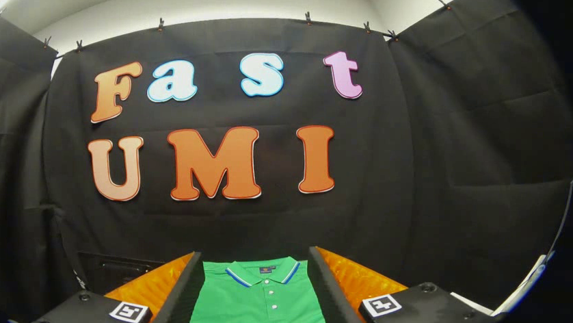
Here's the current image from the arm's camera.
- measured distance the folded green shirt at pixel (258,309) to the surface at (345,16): 1.774 m
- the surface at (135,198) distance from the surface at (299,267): 0.756 m
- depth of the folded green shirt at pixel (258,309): 0.320 m
